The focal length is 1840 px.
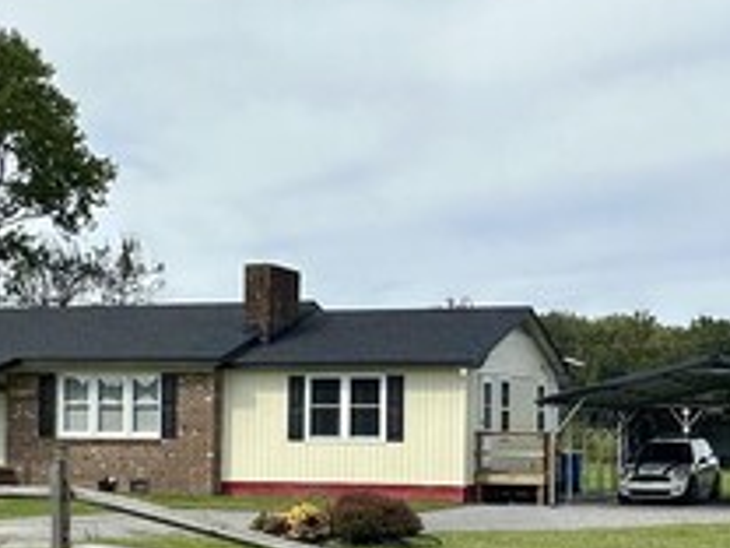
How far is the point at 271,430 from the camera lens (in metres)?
34.6

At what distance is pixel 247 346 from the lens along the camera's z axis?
115 ft

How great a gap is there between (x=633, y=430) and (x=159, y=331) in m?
9.52

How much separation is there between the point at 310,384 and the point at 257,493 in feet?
7.20

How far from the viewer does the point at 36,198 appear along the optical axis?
5502 centimetres

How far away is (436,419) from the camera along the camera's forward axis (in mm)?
33105

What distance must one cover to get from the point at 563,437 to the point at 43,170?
25228 mm

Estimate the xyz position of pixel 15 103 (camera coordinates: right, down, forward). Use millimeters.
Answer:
(-10045, -4926, 53501)

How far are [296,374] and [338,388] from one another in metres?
0.83

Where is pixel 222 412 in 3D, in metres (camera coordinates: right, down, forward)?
(-2.65, 2.58, 34.92)

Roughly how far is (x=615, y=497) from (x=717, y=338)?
45251mm

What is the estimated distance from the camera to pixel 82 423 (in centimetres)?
3626

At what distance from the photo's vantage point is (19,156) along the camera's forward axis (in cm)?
5457

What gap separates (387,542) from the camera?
18.9m

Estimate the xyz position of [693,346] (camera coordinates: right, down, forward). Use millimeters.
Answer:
(13771, 3020, 76870)

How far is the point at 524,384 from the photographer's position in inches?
1430

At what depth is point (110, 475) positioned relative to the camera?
117 feet

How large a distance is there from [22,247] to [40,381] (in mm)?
20182
